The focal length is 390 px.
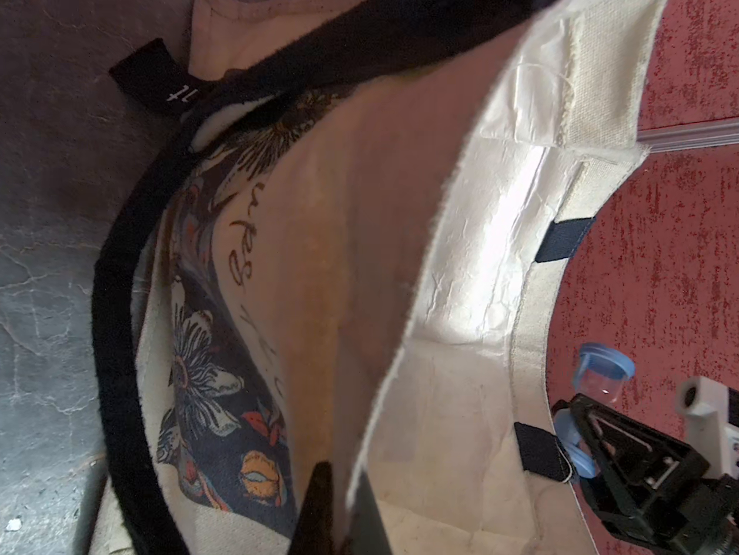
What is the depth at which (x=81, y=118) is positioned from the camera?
19.4 cm

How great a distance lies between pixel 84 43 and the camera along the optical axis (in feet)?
0.630

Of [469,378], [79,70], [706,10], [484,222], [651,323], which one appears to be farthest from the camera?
[651,323]

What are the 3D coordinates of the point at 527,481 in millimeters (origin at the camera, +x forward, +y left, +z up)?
(271, -100, -122)

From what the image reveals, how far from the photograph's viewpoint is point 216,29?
0.251 meters

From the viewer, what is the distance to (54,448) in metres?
0.196

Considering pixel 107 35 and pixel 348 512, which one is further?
pixel 107 35

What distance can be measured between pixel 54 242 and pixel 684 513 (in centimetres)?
43.4

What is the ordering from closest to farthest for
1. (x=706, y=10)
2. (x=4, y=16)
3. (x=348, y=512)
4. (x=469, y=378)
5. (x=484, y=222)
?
(x=348, y=512) < (x=4, y=16) < (x=484, y=222) < (x=469, y=378) < (x=706, y=10)

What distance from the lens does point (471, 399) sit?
1.049 feet

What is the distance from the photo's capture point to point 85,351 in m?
0.205

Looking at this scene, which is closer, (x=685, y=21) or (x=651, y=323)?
(x=685, y=21)

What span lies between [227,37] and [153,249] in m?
0.146

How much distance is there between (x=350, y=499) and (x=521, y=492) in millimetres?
228

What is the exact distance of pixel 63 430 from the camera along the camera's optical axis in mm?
199

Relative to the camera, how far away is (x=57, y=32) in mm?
182

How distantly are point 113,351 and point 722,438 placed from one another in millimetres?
439

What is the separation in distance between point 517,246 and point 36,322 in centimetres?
31.1

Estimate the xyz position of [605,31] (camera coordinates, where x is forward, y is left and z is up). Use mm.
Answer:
(161, -93, 92)

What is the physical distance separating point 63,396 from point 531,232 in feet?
1.030

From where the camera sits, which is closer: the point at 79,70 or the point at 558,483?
the point at 79,70

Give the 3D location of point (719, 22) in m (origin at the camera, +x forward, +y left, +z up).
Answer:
(0.547, -0.462, 0.319)

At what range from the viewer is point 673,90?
68.5 centimetres
